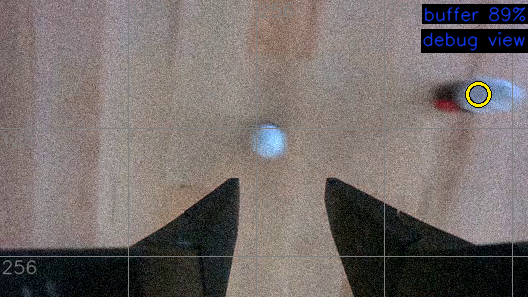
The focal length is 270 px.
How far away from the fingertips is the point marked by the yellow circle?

11.4 centimetres

